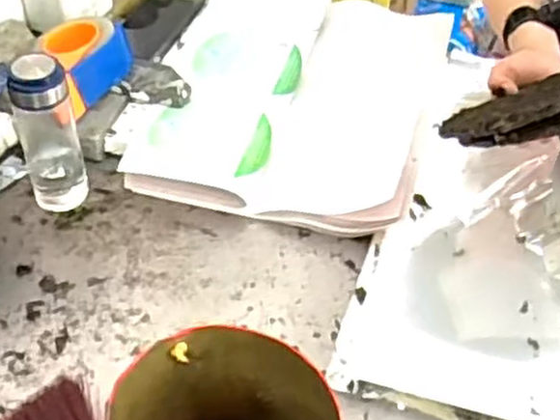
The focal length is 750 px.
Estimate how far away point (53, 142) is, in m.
0.85
